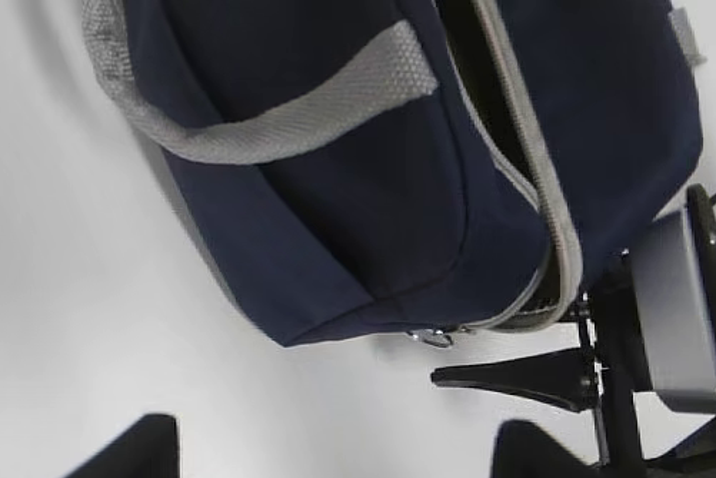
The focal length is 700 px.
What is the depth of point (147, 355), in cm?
37.7
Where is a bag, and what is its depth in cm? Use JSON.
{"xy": [393, 165], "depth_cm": 21.9}
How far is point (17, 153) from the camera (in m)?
0.364
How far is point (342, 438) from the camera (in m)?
0.408
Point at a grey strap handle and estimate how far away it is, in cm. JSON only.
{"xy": [386, 75], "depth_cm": 19.6}
